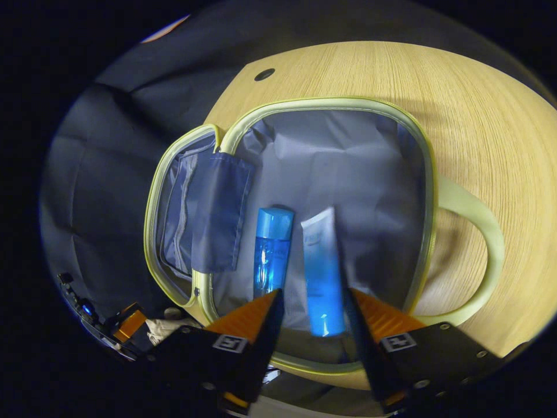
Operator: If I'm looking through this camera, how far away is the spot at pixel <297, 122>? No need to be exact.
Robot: 20cm.
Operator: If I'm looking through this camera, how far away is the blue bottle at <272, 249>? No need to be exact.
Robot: 20cm.
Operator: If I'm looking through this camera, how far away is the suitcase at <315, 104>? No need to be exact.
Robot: 16cm.
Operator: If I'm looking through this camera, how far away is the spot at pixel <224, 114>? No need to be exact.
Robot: 38cm.
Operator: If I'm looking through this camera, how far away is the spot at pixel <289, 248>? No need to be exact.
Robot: 21cm.
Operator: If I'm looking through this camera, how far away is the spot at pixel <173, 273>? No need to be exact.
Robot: 30cm.
